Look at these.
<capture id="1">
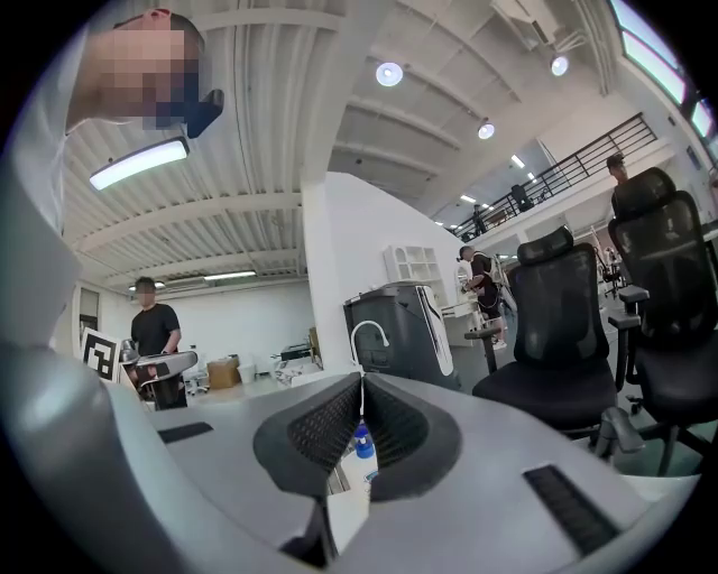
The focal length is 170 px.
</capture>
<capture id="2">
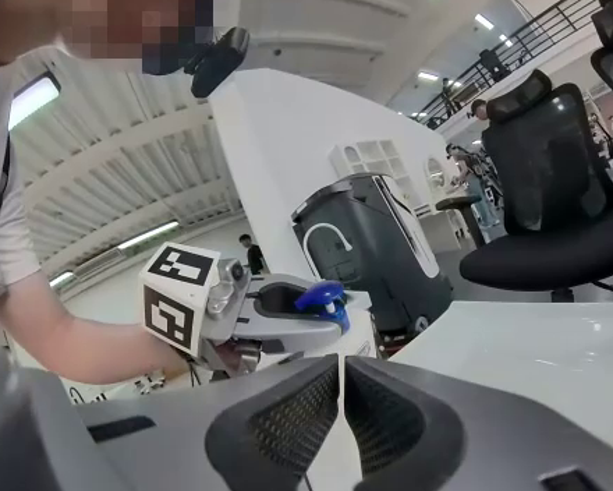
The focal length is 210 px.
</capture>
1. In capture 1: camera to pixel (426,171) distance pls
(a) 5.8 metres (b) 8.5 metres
(a)
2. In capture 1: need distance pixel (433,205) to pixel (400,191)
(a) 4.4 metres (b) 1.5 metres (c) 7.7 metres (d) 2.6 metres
(b)
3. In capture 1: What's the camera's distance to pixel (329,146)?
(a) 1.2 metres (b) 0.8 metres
(a)
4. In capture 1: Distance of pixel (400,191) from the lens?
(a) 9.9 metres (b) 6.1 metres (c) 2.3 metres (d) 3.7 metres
(b)
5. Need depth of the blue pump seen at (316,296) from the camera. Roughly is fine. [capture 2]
0.2 metres
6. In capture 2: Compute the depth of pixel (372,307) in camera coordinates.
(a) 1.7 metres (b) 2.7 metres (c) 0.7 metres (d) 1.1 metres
(d)
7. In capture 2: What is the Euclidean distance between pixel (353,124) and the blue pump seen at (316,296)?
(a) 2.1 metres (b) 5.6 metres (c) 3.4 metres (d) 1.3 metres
(c)
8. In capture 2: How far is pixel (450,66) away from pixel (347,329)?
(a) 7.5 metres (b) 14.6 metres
(a)
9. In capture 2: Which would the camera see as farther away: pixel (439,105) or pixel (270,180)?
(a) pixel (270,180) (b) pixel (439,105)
(b)
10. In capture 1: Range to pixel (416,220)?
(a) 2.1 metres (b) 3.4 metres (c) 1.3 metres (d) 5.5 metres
(b)
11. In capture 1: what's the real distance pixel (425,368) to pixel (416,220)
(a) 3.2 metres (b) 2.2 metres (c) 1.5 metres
(a)
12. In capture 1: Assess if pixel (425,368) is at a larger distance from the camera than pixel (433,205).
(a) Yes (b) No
(b)
